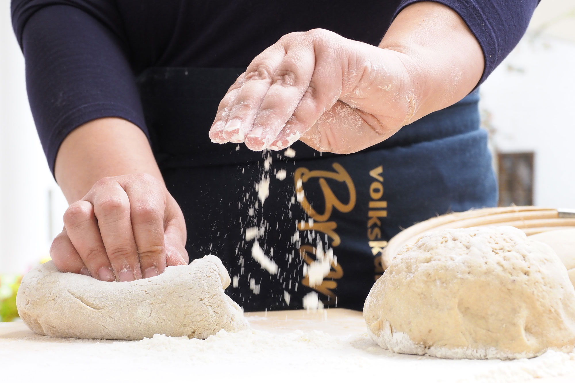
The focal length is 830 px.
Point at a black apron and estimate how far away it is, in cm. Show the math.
Position in the image: (322, 182)
Endpoints: (164, 176), (494, 205)
Apparent span = sqrt((494 - 164)**2 + (205 - 176)**2) = 331 px
True span ~ 37.0 cm
Distance = focal length * true span / apparent span = 830 * 37.0 / 331 = 92.8 cm
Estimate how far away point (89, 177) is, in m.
0.834
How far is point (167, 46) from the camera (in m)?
0.964
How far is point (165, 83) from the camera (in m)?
0.949
